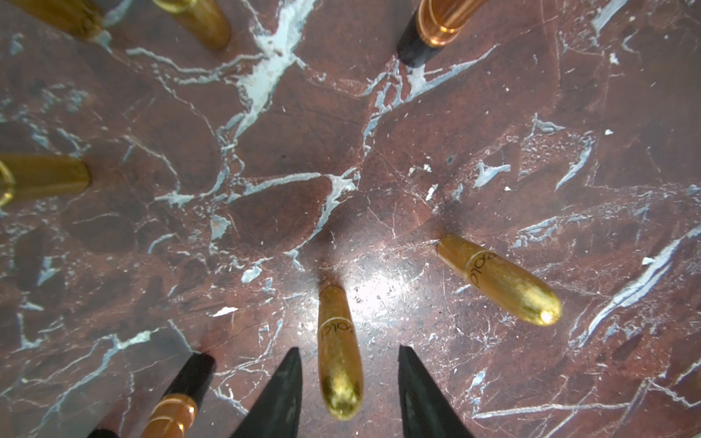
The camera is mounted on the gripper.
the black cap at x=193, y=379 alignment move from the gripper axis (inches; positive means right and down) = -3.4, 1.9
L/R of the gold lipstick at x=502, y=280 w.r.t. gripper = right
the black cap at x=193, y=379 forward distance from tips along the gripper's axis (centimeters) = 2.1
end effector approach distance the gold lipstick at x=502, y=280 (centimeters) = 2.1
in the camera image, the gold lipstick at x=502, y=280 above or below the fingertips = above
